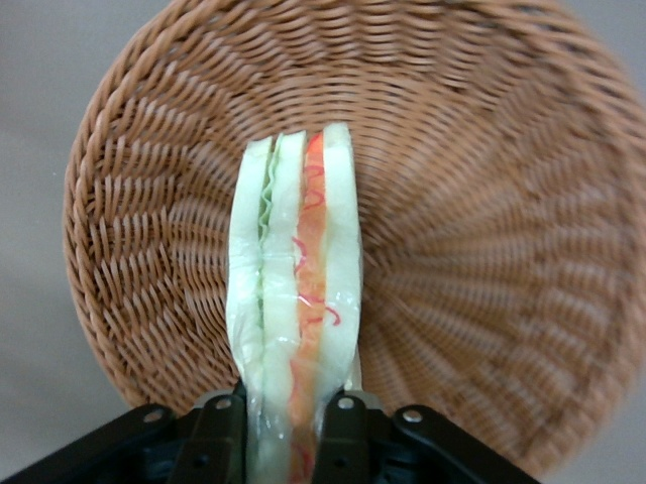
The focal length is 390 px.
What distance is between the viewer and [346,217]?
0.162 metres

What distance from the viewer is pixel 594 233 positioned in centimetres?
18.3

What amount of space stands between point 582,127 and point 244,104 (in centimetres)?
16.5

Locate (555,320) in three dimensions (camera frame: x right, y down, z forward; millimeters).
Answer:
(123, 39, 208)

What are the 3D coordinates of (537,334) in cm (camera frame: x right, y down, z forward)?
(11.8, 4.8, 21.7)

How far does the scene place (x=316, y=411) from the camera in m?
0.130

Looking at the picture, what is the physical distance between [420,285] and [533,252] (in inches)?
2.50

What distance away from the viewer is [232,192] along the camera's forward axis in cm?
22.5

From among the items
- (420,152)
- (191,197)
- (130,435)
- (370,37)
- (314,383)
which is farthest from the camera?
(191,197)

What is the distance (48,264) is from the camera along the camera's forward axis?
0.274m

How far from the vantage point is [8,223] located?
0.270 m

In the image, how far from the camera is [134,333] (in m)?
0.232

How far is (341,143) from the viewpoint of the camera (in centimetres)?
18.2

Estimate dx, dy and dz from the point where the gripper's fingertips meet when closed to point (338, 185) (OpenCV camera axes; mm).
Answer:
(18, -79, 7)

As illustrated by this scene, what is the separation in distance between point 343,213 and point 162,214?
0.131 m

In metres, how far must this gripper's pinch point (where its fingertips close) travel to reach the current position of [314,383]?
0.032

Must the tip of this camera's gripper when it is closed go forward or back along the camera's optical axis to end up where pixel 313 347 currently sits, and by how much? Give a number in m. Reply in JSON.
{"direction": "back", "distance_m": 0.025}

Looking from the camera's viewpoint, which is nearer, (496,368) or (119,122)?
(119,122)

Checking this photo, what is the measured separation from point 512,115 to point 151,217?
20.5 centimetres

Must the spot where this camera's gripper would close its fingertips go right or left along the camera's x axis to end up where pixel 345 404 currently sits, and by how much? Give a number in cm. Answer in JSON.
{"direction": "right", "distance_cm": 1.8}

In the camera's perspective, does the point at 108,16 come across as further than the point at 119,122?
Yes

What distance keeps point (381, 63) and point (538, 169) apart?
0.321 ft

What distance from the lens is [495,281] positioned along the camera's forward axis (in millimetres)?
220

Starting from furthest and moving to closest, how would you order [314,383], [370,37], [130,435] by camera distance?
[370,37], [314,383], [130,435]

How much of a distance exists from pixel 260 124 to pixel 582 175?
0.163 meters

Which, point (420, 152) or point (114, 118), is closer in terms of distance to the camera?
point (114, 118)

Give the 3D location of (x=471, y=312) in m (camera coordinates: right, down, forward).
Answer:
(0.085, 0.038, 0.226)
